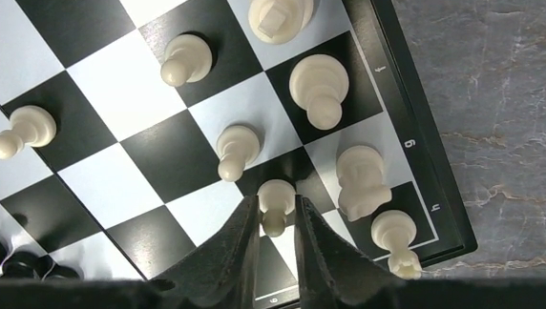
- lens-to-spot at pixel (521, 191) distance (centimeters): 18
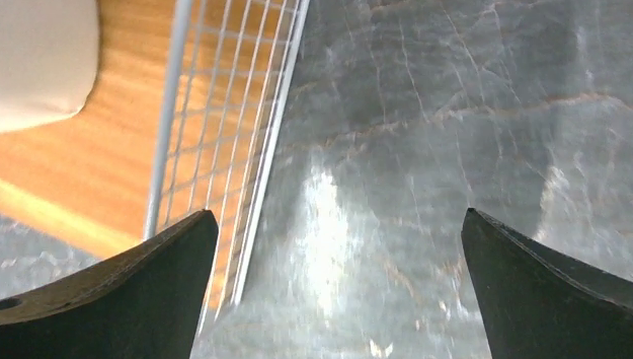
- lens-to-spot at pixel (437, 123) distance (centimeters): 18
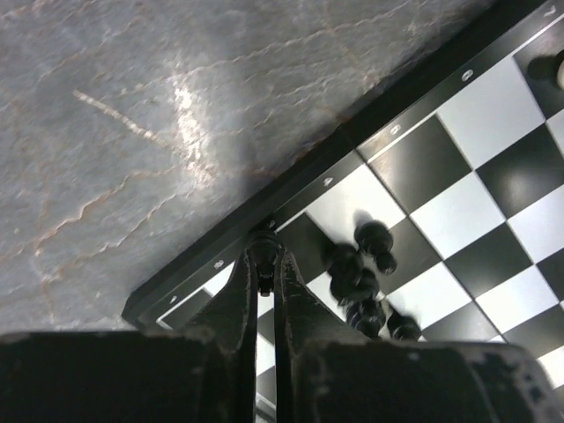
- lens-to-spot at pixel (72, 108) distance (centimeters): 16
